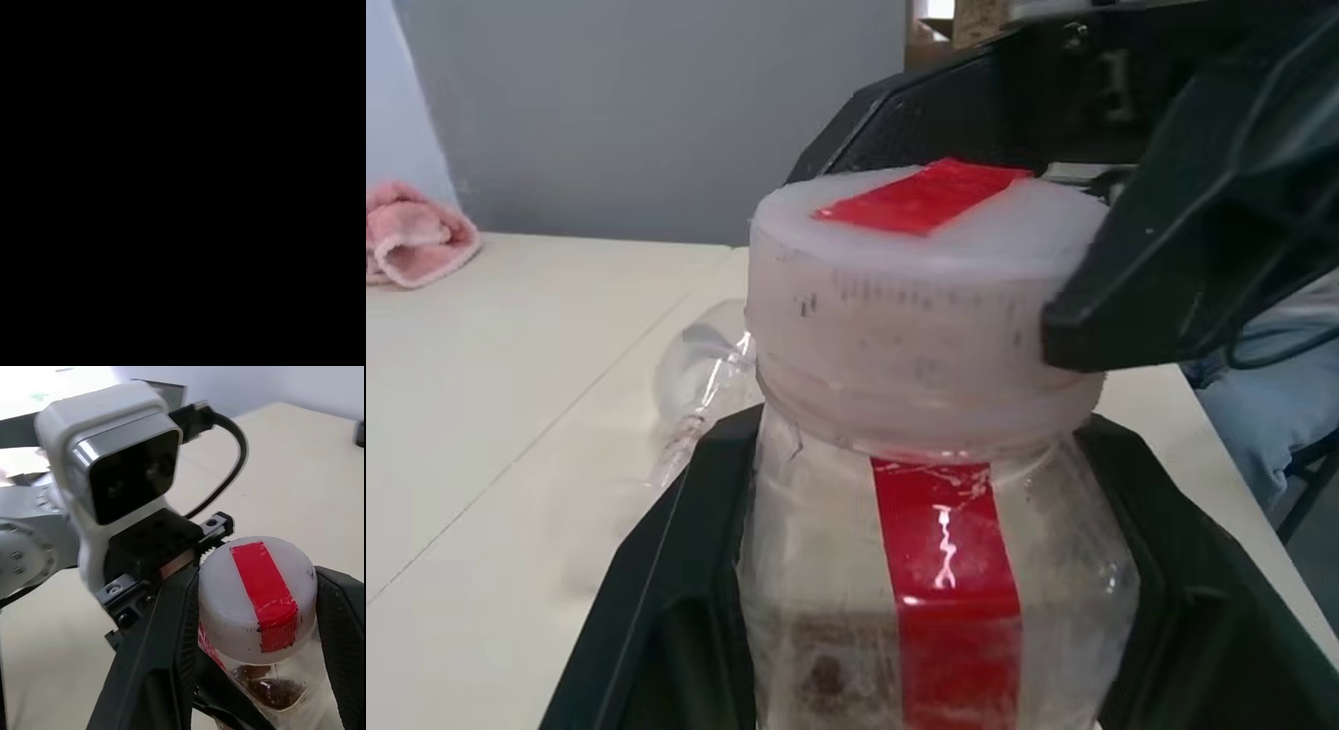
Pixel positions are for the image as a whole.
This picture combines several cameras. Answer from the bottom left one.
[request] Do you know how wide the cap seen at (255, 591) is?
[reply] 3.4 centimeters wide.
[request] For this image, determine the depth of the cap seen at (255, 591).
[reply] Close to 8.7 centimeters.
